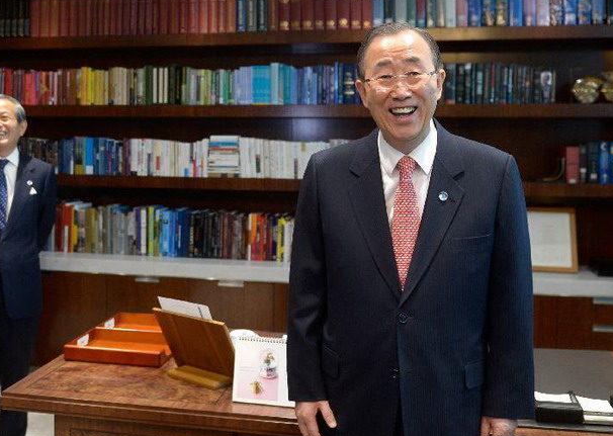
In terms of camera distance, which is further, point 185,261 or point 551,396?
point 185,261

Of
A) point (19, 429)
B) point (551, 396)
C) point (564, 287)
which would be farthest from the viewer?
point (564, 287)

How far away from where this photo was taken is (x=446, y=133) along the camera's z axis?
4.84ft

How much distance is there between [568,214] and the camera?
12.0 ft

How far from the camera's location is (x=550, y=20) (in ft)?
11.5

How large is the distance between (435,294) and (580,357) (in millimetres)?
985

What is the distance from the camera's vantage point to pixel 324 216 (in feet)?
4.68

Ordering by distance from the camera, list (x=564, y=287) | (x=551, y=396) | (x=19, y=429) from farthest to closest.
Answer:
(x=564, y=287)
(x=19, y=429)
(x=551, y=396)

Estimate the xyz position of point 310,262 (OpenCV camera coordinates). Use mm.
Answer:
(8, 93, 1434)

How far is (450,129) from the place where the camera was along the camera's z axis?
3963mm

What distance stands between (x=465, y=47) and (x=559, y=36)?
1.70 feet

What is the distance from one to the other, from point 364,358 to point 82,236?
302 centimetres

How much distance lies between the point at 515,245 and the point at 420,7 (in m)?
2.54

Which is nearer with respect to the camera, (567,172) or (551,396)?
(551,396)

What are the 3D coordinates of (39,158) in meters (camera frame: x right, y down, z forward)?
(-1.57, -0.35, 4.07)

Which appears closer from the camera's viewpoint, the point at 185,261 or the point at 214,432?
the point at 214,432

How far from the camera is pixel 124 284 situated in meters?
3.82

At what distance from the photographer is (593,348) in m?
3.39

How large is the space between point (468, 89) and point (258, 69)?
3.77ft

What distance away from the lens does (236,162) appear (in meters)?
3.84

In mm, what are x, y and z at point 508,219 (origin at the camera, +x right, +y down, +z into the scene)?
(398, 2, 1346)

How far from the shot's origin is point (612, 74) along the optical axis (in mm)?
3562

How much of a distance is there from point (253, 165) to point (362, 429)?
2.60 m
